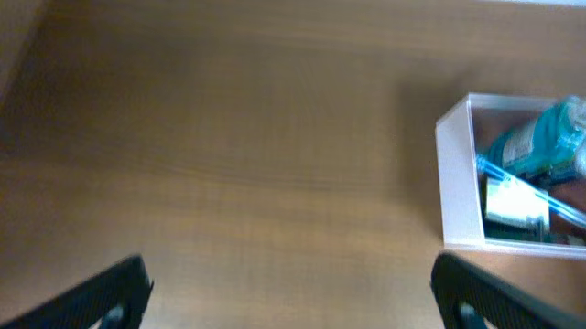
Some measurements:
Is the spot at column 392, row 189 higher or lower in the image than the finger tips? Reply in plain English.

The spot at column 392, row 189 is higher in the image.

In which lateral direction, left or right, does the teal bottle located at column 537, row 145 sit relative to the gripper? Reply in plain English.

Right, as far as I can tell.

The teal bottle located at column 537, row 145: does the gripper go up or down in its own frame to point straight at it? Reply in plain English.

It's down.

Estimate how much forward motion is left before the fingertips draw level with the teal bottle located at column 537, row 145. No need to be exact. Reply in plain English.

267 mm more.

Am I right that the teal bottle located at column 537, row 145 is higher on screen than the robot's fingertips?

Yes.

